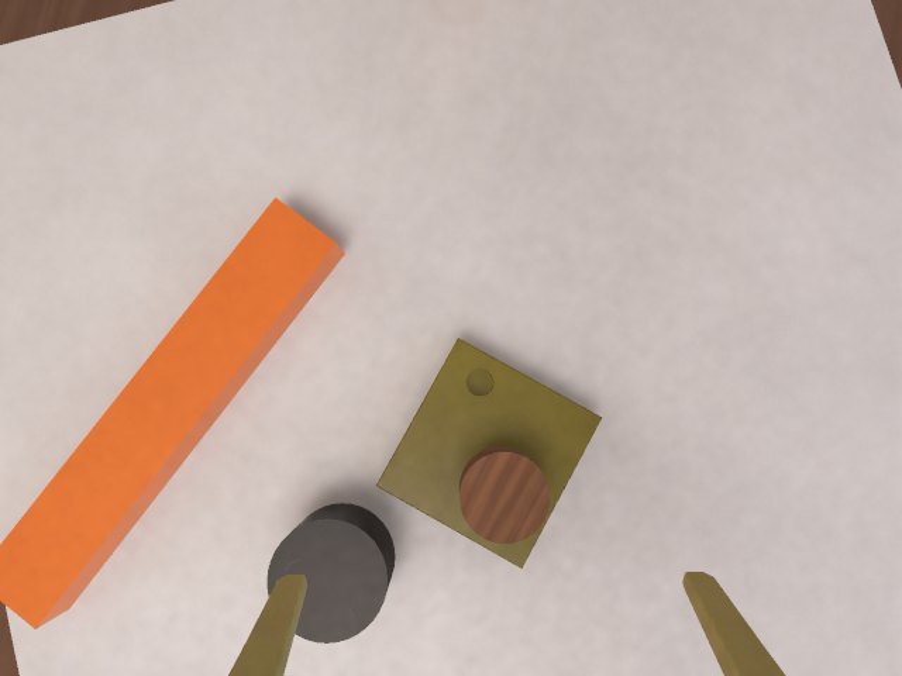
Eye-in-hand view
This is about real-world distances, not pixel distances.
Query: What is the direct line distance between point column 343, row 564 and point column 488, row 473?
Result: Approx. 2.3 inches.
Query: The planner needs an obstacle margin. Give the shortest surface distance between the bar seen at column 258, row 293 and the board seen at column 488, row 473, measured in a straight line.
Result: Approx. 2.2 inches.
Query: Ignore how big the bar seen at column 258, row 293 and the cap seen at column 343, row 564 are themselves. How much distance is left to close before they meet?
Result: Approx. 2.0 inches.
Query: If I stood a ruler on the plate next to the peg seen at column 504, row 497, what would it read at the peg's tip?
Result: Approx. 0.6 inches.
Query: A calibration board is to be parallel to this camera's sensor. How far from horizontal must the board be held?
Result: Approx. 4°.
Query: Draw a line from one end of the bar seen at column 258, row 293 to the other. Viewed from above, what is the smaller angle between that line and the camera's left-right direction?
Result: Approx. 53°.
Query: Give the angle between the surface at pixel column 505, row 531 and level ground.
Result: Approx. 0°.
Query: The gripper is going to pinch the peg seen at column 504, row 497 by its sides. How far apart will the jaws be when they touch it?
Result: Approx. 1.2 inches.
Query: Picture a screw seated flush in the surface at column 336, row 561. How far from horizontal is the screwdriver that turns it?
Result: Approx. 90°.
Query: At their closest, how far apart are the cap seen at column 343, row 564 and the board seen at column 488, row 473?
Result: Approx. 0.5 inches.
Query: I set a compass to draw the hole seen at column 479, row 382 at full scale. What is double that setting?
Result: Approx. 0.4 inches.
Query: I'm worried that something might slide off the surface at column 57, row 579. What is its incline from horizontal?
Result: Approx. 0°.
